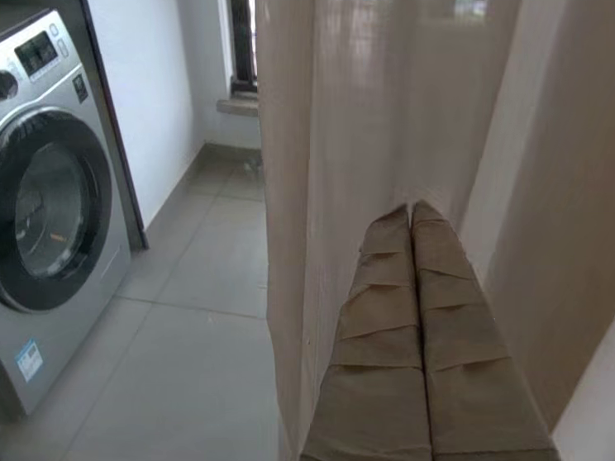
Point <138, 66> and point <192, 218>: distance? (in m) Roughly is fine. Tell me briefly.
Answer:
Just about 0.5 m.
distance from camera to point <94, 118>? (in m) Roughly is fine. Tell me briefly.
Answer:
The depth is 1.4 m.
Camera-to-point <210, 15> range? (in m) Roughly is fine. Tell me briefly.
Answer:
1.8 m from the camera.
Please tell me the depth of point <164, 377> as seen from the camera. (in m) Roughly is fine. Tell me briefly.
Answer:
Its depth is about 1.4 m.
